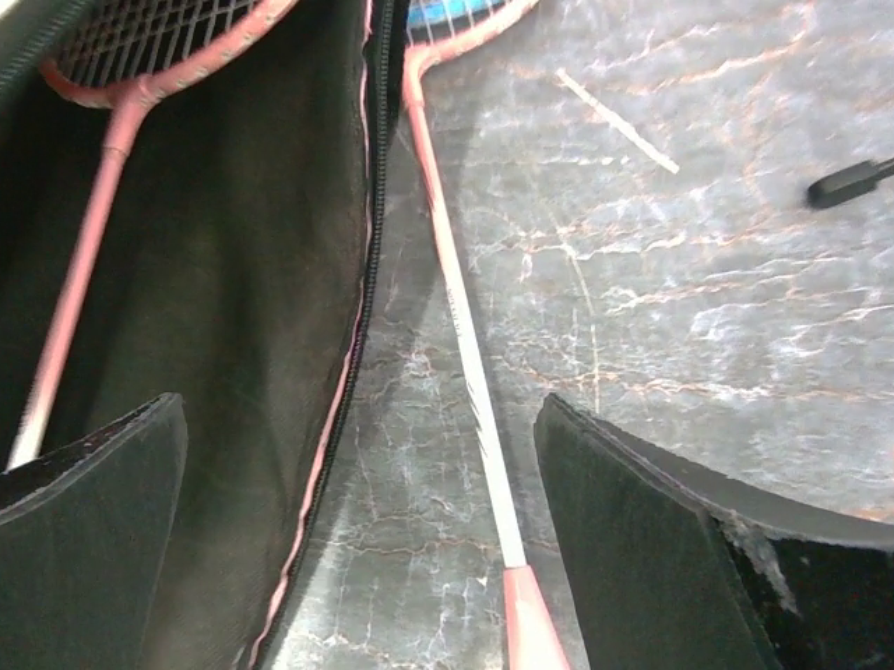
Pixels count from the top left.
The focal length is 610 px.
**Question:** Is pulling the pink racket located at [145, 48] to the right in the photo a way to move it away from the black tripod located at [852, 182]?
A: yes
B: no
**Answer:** B: no

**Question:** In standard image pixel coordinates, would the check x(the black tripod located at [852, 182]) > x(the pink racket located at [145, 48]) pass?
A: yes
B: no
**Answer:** A: yes

